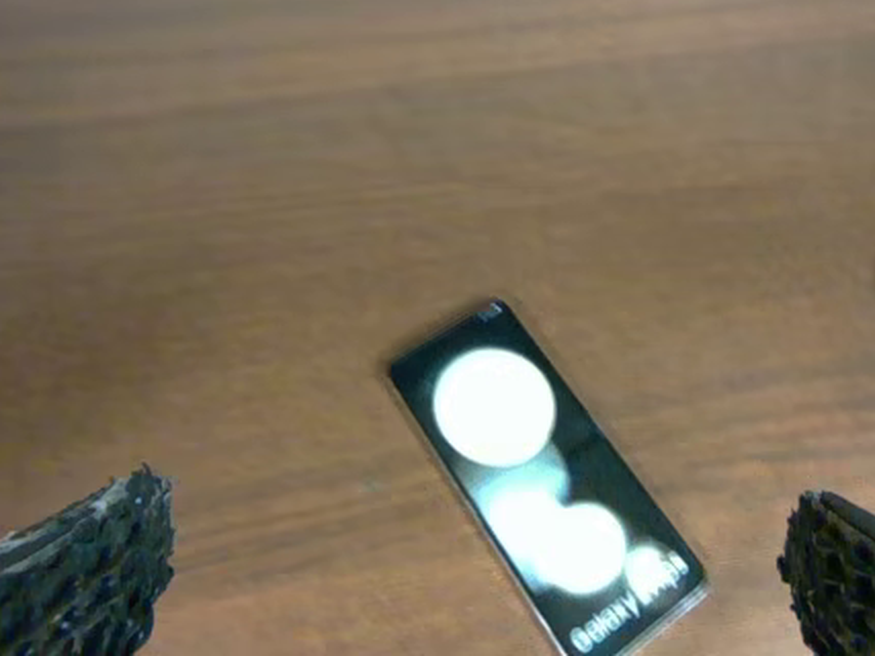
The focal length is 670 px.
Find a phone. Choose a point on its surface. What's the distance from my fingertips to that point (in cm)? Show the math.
Where the fingertips would meet: pixel (484, 524), depth ≈ 9.5 cm
Phone: pixel (597, 554), depth ≈ 29.4 cm
Forward = object depth - fingertip depth = 29.4 - 9.5 = 19.9 cm
Right of the fingertips ≈ 4.8 cm
Down from the fingertips ≈ 8.4 cm
Total distance = √(forward² + right² + down²) = √(19.9² + 4.8² + 8.4²) = 22.1 cm
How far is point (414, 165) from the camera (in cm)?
39.4
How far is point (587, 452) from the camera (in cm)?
31.6
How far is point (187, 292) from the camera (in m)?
0.35
